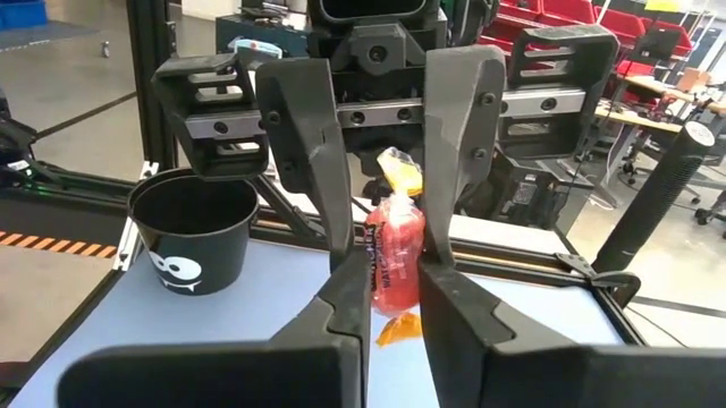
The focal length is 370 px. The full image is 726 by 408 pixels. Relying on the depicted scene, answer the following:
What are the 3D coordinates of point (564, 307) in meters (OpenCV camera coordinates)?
(0.319, 0.163, 0.584)

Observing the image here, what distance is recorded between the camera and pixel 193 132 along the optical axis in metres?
0.166

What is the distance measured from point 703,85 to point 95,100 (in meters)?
5.240

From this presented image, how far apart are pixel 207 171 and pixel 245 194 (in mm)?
327

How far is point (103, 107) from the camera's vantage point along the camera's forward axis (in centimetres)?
301.3

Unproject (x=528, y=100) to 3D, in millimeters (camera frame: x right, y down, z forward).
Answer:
(69, -45, 155)

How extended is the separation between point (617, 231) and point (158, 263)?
6.816ft

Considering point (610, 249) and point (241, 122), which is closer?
point (241, 122)

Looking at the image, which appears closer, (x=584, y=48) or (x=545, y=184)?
(x=584, y=48)

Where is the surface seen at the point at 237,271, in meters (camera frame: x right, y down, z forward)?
(-0.173, 0.088, 0.494)

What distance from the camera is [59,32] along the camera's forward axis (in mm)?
3950

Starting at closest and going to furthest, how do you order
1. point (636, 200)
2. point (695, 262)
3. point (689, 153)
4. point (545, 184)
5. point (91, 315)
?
point (91, 315), point (689, 153), point (636, 200), point (545, 184), point (695, 262)

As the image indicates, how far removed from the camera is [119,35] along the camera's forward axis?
4.818 metres

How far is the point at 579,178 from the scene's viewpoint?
2180 mm

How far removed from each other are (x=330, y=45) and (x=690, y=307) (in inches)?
114.31

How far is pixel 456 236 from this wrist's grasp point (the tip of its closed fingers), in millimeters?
597

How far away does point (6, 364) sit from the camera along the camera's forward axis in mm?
349

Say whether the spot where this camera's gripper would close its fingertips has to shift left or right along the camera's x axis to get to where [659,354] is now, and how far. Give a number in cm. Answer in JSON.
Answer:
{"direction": "right", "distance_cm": 1.8}

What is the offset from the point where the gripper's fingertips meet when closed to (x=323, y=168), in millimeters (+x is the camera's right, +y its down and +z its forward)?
(-24, -31, 12)

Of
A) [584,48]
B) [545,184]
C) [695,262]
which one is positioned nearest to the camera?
[584,48]

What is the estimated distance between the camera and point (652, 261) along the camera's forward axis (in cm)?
258.7

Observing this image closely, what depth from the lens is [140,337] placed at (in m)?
0.402

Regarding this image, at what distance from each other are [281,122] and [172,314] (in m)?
0.388

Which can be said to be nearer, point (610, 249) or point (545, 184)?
point (610, 249)

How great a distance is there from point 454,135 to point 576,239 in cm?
285.8

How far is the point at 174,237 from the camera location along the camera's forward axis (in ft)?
1.288

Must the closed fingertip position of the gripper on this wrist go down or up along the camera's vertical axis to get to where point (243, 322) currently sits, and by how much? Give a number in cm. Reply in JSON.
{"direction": "down", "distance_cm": 12.4}
